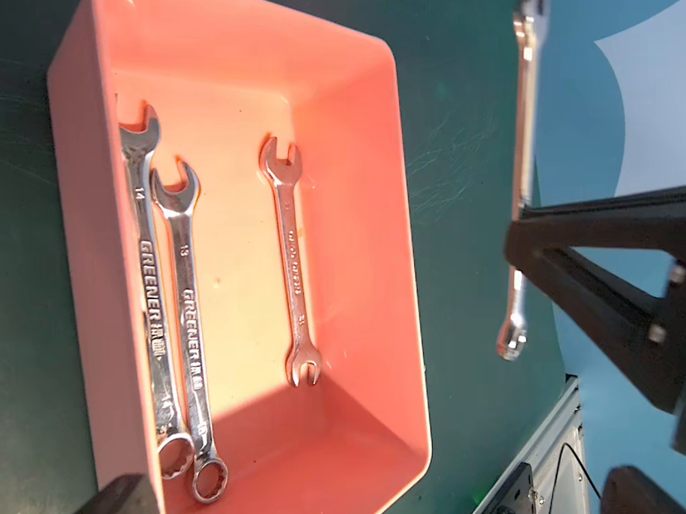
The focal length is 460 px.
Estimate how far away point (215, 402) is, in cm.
25.3
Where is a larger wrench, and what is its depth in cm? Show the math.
Pixel: (137, 140)
Endpoints: (139, 130), (180, 474)
Span in pixels = sqrt((180 - 139)^2 + (474 - 130)^2) = 346 px
Physical span: about 16.3 cm
Distance from the camera = focal length * physical span / span in pixels = 460 * 16.3 / 346 = 21.7 cm
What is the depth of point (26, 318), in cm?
19.1
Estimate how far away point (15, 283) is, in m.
0.189
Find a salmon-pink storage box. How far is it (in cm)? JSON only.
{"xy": [241, 69], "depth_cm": 25.7}
